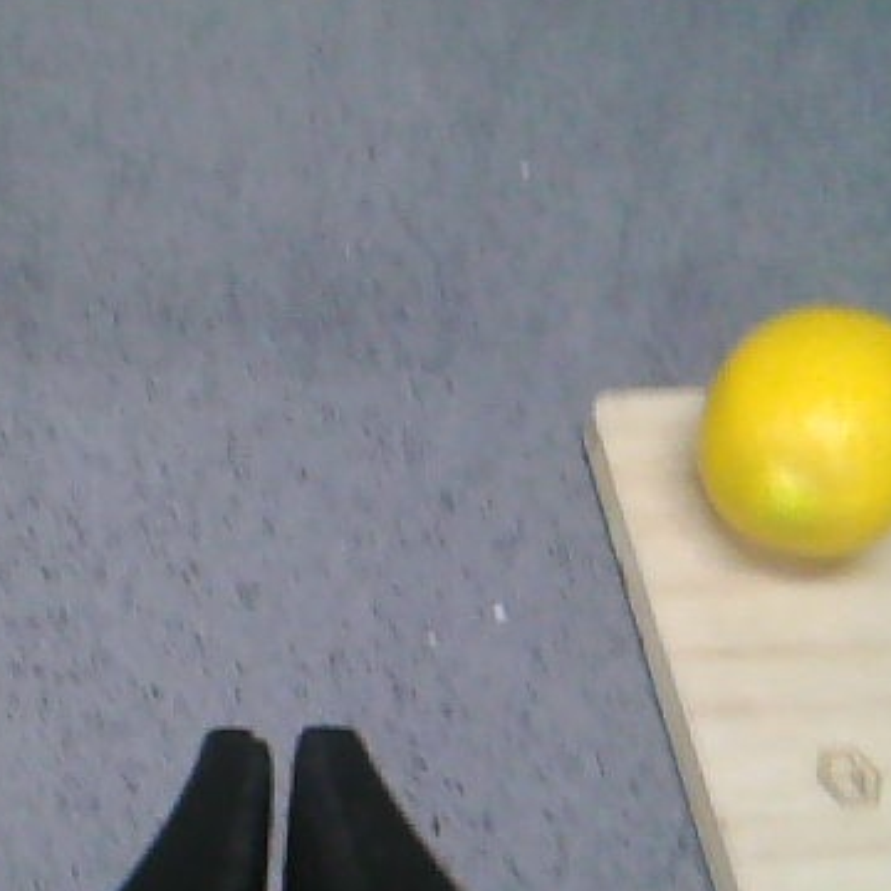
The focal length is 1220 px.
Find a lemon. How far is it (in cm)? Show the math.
Position in the image: (822, 421)
Opposite edges: (797, 556), (847, 308)
Size in pixels = sqrt((847 - 797)^2 + (556 - 308)^2) = 253 px
Physical size ≈ 7.5 cm
Depth = focal length * physical size / size in pixels = 1220 * 7.5 / 253 = 36.2 cm
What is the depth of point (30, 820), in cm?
34.1
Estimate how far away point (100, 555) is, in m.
0.396
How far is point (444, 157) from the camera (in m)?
0.529
